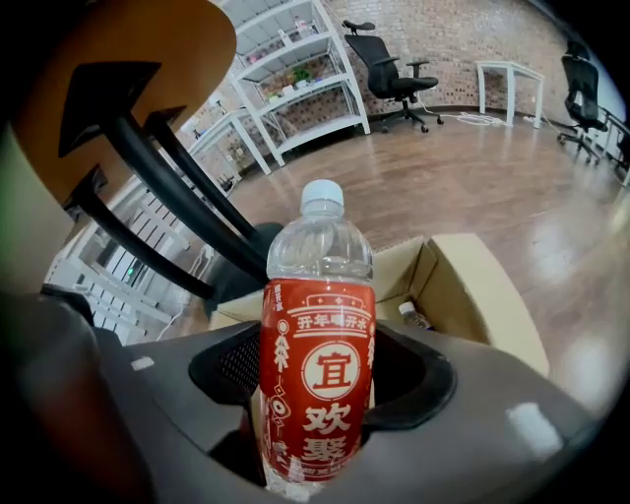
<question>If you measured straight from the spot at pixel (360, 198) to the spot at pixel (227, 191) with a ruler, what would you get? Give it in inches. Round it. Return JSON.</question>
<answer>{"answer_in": 81}</answer>
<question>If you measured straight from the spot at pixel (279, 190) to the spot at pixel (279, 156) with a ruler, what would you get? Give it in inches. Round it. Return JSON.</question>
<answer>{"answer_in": 25}</answer>
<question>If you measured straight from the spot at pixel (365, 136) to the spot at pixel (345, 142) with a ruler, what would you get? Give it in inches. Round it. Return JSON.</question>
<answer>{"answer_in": 8}</answer>
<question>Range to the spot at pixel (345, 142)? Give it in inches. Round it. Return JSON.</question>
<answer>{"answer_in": 50}</answer>
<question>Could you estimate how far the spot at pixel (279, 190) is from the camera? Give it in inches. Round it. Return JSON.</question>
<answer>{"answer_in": 42}</answer>
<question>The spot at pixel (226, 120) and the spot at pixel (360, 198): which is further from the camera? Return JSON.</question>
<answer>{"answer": "spot at pixel (226, 120)"}</answer>
